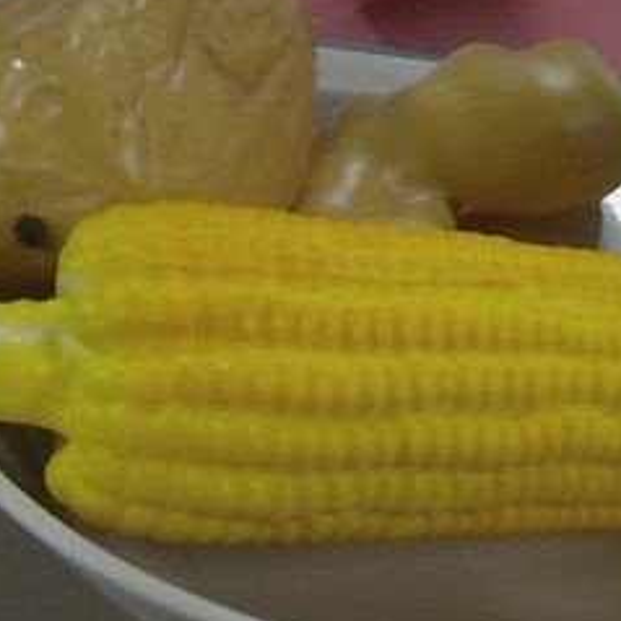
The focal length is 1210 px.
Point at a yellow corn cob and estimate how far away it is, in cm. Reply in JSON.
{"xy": [250, 375], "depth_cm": 15.4}
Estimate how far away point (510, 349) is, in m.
0.167
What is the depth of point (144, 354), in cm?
15.2
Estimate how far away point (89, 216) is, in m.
0.164
